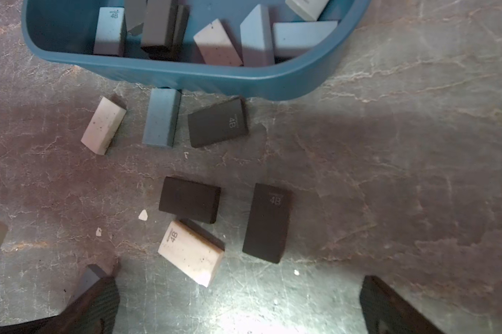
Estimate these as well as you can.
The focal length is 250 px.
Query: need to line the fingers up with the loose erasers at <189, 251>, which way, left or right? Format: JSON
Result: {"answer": "left"}
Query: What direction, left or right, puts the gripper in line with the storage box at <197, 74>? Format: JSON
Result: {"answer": "left"}
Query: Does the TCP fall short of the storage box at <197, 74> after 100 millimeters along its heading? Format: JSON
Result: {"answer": false}
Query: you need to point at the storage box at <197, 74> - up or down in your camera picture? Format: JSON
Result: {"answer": "up"}
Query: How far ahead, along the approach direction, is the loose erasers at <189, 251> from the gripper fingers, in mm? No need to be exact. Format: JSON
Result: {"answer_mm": 64}
